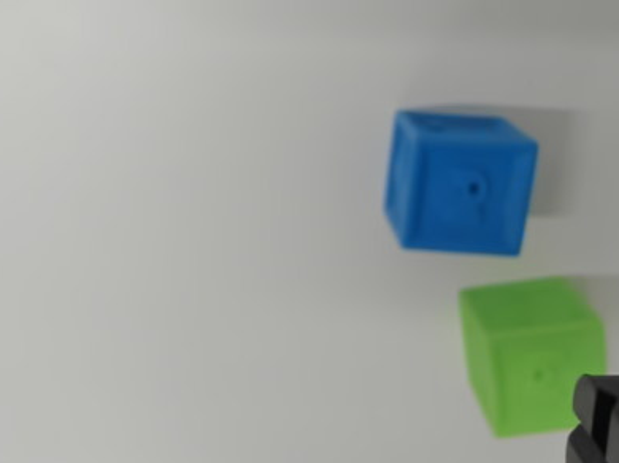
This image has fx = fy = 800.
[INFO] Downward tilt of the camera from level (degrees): 71
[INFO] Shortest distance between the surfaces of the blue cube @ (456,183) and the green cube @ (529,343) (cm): 4
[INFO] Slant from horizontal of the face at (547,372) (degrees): 2
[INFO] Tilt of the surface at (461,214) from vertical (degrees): 89
